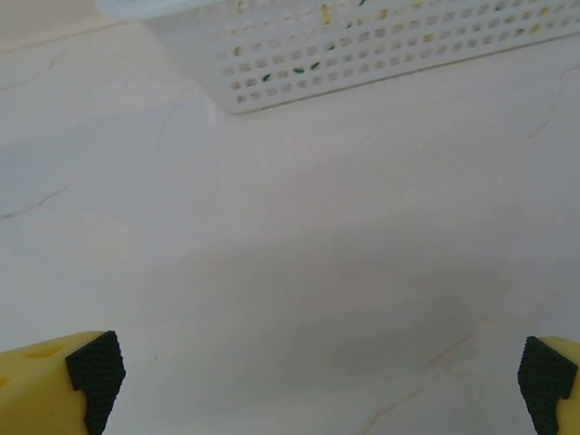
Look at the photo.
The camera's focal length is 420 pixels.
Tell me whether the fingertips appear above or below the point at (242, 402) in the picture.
above
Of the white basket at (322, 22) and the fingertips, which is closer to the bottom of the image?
the fingertips
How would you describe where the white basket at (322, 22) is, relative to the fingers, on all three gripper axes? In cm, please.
right by 0.1 / up by 5.9 / forward by 18.0
